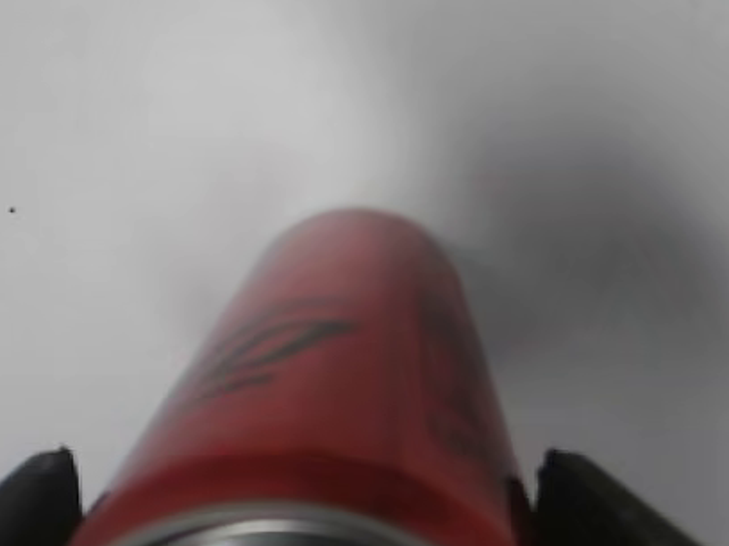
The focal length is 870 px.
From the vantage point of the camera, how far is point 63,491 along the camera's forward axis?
10.9 cm

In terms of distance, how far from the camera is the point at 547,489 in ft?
0.378

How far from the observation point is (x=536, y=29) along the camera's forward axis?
195mm

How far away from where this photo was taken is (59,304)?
8.26 inches

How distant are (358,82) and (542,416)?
9.1 cm

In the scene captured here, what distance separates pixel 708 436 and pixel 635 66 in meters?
0.088

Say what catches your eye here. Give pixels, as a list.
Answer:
- cola (335, 364)

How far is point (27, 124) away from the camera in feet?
0.656

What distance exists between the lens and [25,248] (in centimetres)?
20.7

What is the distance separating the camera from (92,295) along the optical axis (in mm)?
209

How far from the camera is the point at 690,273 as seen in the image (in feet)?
0.678

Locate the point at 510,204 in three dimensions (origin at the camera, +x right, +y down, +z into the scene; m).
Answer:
(0.033, -0.016, 0.204)

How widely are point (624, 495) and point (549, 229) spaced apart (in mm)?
105

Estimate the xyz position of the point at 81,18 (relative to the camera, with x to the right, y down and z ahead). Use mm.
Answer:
(-64, -57, 194)

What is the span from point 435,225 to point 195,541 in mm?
132
